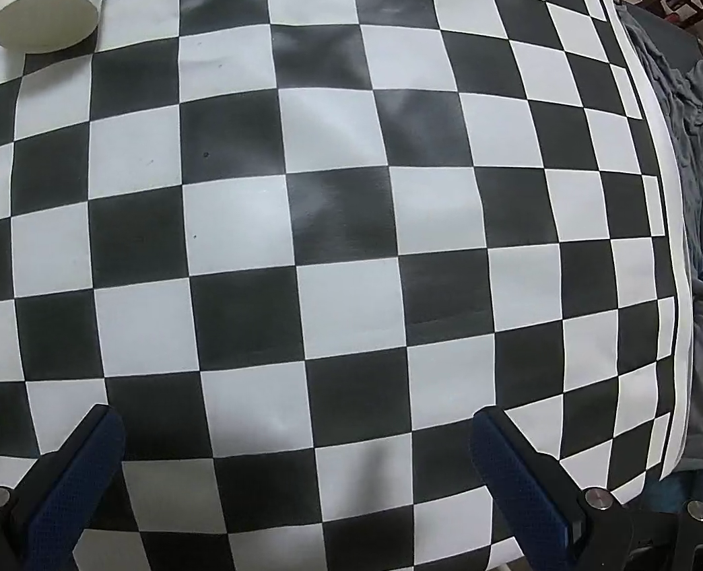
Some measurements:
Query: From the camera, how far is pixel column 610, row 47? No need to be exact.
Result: 21 cm
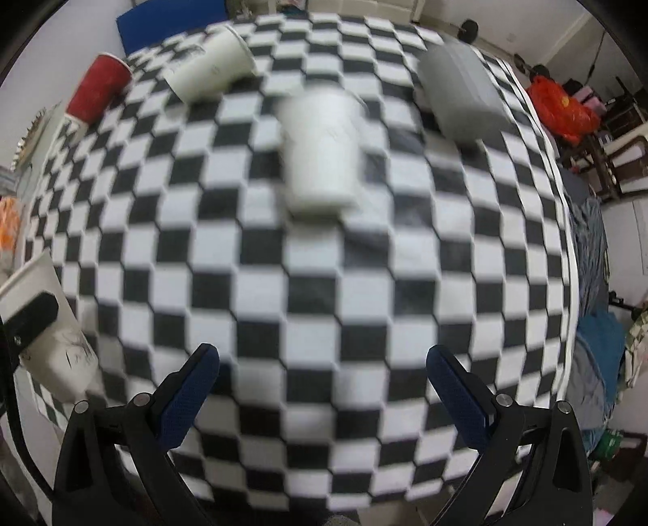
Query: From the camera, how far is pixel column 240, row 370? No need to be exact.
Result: 19 cm
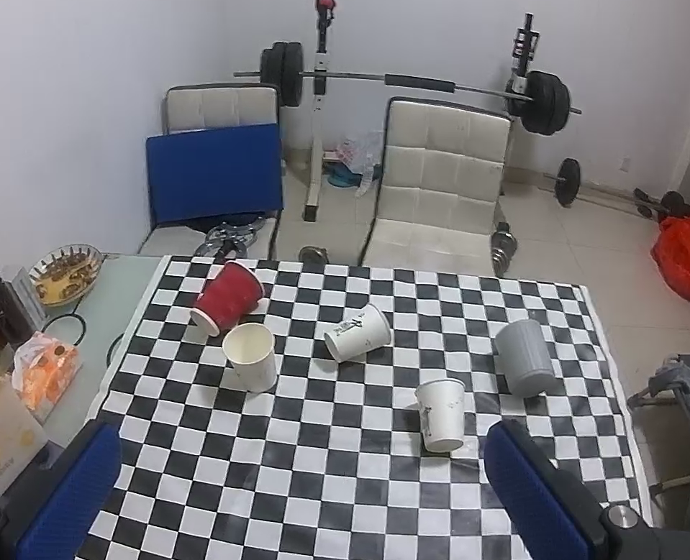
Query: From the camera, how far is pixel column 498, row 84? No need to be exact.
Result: 221 cm
